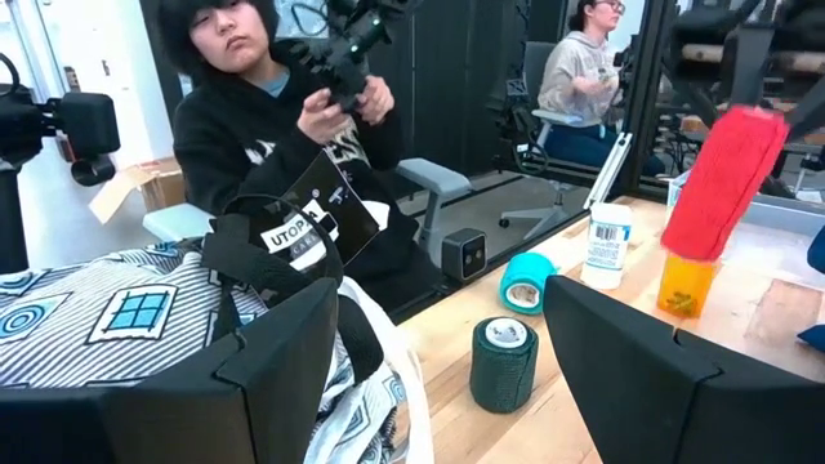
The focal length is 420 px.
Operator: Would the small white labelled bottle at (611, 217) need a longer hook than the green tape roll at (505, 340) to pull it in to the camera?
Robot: Yes.
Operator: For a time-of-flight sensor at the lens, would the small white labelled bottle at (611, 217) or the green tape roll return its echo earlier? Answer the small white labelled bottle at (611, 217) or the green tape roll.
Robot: The green tape roll.
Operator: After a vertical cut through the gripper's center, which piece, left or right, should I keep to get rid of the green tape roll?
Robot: Left.
